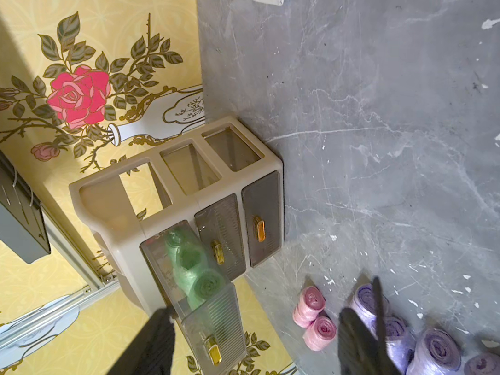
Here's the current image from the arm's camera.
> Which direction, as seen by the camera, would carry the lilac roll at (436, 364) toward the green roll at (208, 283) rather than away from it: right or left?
Left.
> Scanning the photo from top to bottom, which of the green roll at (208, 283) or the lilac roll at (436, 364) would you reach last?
The lilac roll.
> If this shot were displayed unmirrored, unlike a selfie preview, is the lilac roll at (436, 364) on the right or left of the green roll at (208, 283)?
Right.
